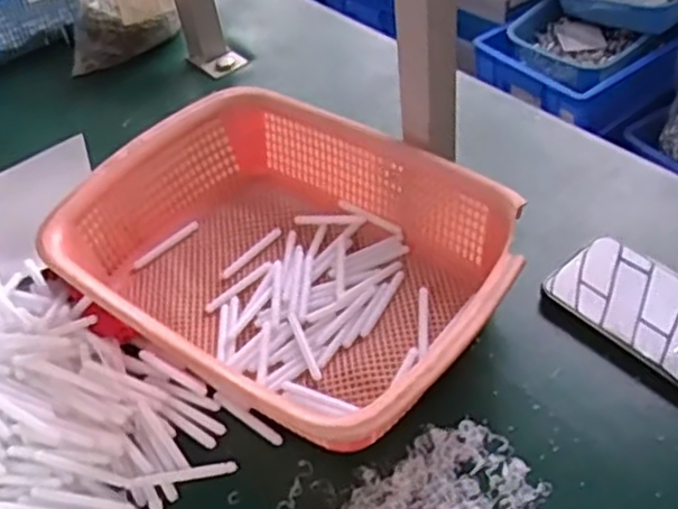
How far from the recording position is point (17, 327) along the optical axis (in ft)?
1.66

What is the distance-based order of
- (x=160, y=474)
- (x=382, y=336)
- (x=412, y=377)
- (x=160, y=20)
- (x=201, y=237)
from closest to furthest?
1. (x=412, y=377)
2. (x=160, y=474)
3. (x=382, y=336)
4. (x=201, y=237)
5. (x=160, y=20)

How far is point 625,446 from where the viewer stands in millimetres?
427

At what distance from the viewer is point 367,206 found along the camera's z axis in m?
0.57

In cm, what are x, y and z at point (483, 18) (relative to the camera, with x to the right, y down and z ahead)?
(29.1, -47.5, 147.8)

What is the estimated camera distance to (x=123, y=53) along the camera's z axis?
0.76 meters

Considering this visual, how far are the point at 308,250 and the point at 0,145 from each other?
36.8cm

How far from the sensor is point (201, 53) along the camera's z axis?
747 mm

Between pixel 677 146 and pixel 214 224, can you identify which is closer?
pixel 214 224

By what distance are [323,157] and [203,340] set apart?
0.554ft

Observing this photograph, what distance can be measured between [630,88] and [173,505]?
1.16 metres

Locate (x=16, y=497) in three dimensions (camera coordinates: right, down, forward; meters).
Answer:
(-0.184, 0.138, 0.432)

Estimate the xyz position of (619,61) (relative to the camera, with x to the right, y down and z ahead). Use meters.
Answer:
(0.524, -0.362, 1.359)

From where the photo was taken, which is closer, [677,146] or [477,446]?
[477,446]

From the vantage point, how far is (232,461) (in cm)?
45.7

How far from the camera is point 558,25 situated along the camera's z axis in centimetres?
145.0

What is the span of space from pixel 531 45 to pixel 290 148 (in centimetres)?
96.0

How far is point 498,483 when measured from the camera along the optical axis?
1.373 feet

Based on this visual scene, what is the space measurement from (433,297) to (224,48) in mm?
388

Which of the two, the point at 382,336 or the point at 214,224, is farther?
the point at 214,224

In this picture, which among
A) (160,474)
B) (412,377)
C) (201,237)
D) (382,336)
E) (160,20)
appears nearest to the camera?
(412,377)

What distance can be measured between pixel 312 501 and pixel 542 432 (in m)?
0.14

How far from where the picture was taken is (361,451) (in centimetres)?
44.5
